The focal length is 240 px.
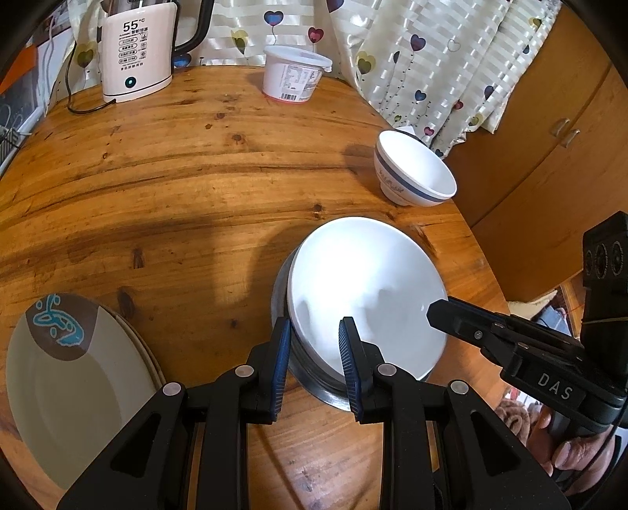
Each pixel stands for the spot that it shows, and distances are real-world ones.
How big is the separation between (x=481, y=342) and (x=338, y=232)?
0.11 metres

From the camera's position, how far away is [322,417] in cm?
14.6

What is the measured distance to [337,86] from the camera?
1.554ft

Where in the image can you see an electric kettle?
(135,51)

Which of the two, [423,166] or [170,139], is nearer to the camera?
[170,139]

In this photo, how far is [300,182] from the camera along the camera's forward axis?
249 mm

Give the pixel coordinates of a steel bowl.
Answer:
(314,380)

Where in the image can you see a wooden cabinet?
(550, 156)

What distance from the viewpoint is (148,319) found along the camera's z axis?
0.460 ft

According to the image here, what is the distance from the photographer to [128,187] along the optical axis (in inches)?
7.11

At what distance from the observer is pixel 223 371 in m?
0.14

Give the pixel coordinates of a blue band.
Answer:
[407, 186]

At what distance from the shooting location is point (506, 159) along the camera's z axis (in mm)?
634

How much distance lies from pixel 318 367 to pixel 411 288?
0.10m

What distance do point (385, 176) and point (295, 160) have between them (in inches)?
4.14

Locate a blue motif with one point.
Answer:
(68, 327)

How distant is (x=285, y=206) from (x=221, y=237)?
7.0 cm

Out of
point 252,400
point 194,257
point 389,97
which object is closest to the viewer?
point 252,400

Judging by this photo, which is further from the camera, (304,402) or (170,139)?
(170,139)

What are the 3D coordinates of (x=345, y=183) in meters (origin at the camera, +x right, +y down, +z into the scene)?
(0.039, -0.094, 0.271)

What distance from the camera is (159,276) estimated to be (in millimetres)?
157

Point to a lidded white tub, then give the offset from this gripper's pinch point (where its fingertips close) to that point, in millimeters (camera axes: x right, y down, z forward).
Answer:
(292,72), offset (-30, -330, 157)

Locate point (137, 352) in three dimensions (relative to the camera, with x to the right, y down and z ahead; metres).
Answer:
(-0.098, 0.050, 0.103)
